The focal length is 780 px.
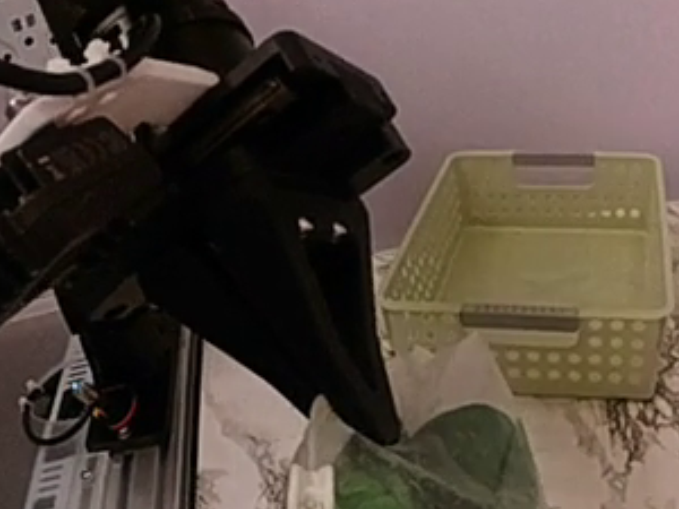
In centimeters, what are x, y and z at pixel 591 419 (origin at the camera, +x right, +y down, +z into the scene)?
(17.8, 11.5, 52.2)

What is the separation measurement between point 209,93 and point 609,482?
38.7 cm

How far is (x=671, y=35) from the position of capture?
32.00 inches

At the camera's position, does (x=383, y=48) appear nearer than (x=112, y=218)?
No

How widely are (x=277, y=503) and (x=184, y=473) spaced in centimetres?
8.5

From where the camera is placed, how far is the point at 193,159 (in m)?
0.208

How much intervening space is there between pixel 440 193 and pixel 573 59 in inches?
9.54

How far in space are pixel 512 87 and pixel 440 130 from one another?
0.092 metres

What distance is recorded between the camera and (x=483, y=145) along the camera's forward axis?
848mm

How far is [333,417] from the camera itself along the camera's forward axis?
0.677 ft

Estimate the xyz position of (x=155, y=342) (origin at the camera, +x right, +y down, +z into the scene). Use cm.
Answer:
(-15.6, 7.2, 64.6)

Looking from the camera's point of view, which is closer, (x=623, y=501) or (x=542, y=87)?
(x=623, y=501)

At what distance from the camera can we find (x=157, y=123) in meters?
0.203

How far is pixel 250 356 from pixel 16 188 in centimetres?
9.1

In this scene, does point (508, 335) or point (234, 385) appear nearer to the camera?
point (508, 335)

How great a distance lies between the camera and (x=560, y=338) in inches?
20.25

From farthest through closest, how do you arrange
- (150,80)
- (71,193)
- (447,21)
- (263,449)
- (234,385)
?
(447,21) → (234,385) → (263,449) → (150,80) → (71,193)

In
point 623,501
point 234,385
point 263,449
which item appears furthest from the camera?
point 234,385

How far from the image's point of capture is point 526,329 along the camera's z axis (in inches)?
20.17

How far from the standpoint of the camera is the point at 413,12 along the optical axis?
77.4 centimetres

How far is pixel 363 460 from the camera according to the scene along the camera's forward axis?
0.660 ft

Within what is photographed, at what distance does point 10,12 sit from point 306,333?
0.400m

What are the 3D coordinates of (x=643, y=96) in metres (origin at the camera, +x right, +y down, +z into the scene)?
(0.345, -0.190, 0.844)
